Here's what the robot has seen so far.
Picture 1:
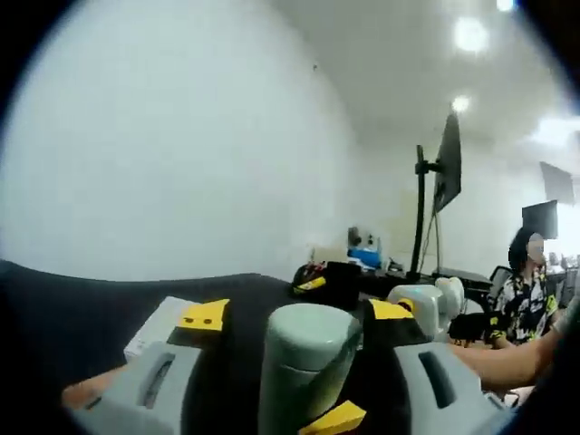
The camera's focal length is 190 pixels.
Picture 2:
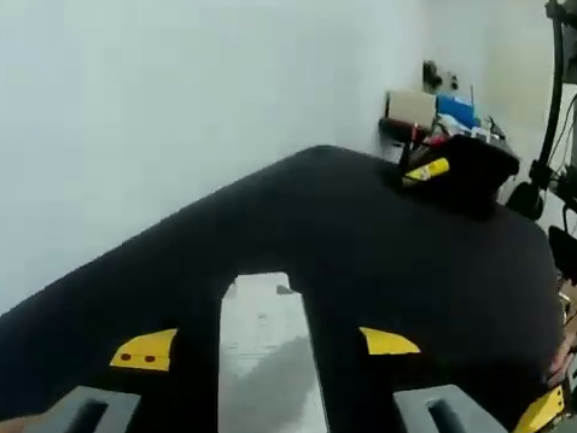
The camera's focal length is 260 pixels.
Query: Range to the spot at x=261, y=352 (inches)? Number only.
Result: 6.4
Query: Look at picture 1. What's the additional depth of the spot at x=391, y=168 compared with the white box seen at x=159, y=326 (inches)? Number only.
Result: 79.1
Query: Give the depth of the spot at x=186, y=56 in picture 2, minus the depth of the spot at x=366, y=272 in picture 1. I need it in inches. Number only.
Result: -35.0
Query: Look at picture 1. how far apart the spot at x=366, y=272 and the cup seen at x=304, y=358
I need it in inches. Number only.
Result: 50.2
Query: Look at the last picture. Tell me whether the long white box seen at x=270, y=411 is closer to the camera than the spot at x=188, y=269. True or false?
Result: True.
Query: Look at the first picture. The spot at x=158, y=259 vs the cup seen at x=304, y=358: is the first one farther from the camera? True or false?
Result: True.
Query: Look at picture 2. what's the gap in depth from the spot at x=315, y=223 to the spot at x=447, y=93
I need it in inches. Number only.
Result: 47.3
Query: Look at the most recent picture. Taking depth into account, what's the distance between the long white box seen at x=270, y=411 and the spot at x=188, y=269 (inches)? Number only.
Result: 9.1
